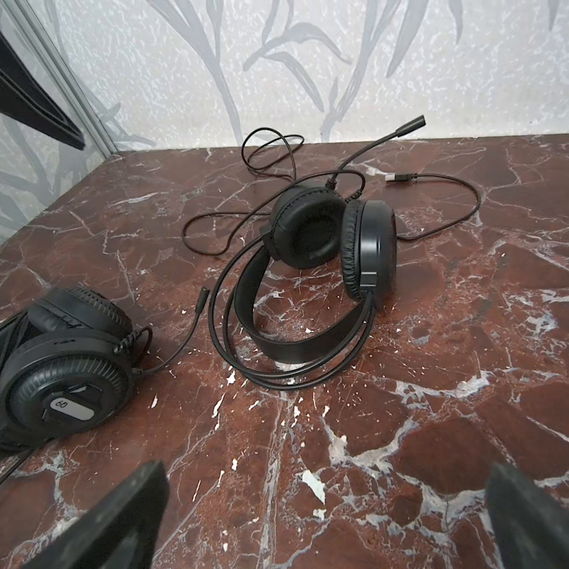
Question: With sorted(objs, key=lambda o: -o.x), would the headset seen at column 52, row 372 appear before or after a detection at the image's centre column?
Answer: After

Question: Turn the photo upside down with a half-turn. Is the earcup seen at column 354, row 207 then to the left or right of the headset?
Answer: Left

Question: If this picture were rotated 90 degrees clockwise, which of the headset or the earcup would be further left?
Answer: The headset

